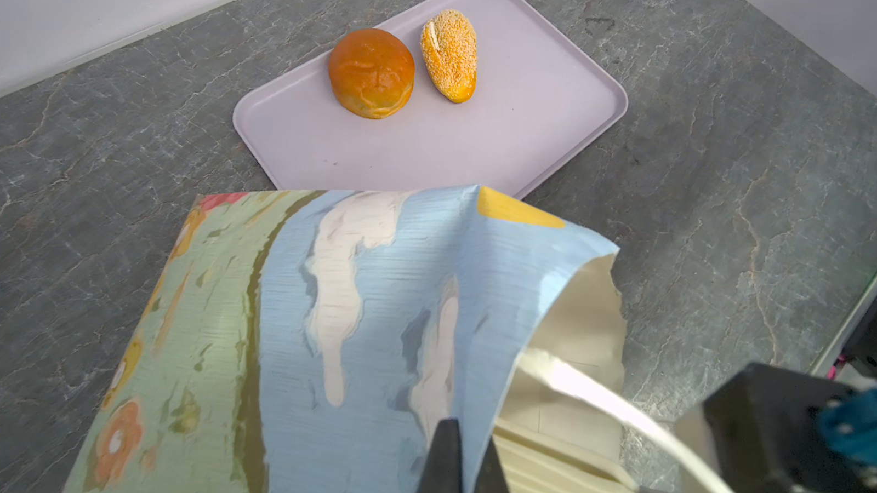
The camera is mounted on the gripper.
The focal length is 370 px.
**Question:** What's the lateral misalignment of the round bun at (x=369, y=63) relative to the jaws? [centimeters]
**Answer:** 8.2 centimetres to the left

**Question:** distance left right from fingers to the lilac tray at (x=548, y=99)? [centimeters]
**Answer:** 11.7 centimetres to the right

**Question:** Seen from my wrist camera, is the round bun at (x=369, y=63) above or below my line, and how far? [centimeters]
**Answer:** 6.2 centimetres up

**Question:** Up or down, going by the wrist camera, to point the end effector at the lilac tray?
**Answer:** up

